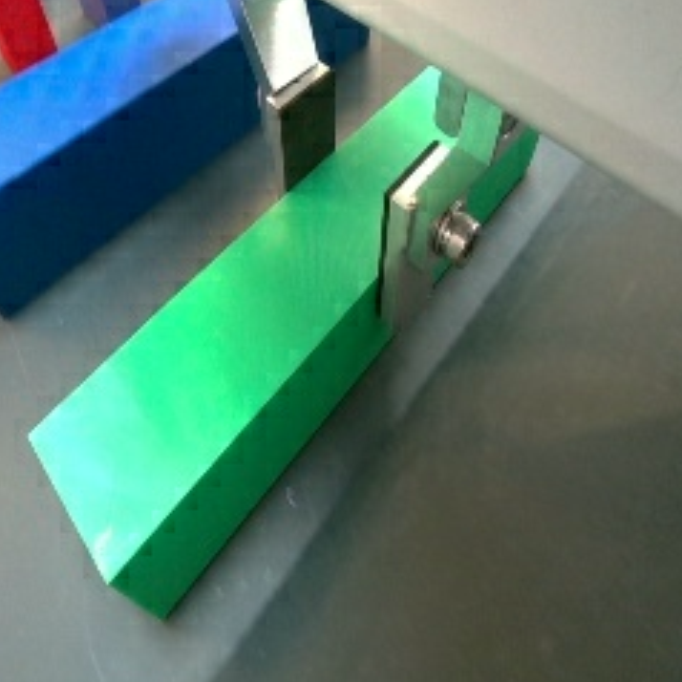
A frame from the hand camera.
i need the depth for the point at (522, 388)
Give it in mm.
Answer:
117 mm
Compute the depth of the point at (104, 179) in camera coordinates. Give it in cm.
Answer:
16 cm
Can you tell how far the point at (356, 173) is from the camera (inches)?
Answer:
6 in
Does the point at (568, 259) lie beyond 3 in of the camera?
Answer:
yep
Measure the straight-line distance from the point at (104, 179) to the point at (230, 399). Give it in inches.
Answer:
4 in
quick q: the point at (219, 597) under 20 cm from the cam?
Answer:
yep
